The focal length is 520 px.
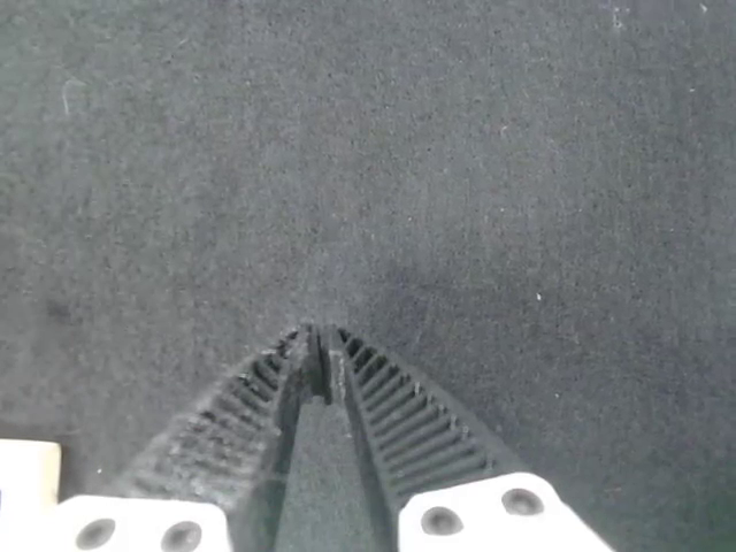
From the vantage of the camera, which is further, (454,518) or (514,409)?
(514,409)

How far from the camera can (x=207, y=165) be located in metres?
0.151

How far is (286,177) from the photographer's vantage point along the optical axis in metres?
0.151

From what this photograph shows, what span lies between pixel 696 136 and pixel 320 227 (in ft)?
0.374

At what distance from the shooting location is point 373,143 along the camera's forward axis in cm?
15.3

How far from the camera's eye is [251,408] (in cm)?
9.7

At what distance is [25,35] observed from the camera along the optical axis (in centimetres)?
15.4

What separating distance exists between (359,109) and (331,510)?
0.113 metres

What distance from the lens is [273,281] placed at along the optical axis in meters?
0.149

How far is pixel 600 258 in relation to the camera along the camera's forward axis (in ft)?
0.497

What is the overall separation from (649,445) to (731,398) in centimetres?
2.8

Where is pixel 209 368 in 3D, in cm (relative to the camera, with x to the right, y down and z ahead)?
(-4.2, 2.8, 14.6)

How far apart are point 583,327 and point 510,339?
0.021m

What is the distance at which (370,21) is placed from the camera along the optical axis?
156mm

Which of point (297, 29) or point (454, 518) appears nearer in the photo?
point (454, 518)

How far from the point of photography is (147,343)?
147 mm

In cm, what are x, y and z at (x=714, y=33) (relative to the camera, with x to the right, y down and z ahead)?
(10.7, -7.1, 15.7)

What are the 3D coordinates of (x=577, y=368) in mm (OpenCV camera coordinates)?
(61, 29, 149)

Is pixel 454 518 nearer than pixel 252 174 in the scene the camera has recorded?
Yes

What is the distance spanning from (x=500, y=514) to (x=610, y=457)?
8.9 cm

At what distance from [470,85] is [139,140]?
98 millimetres
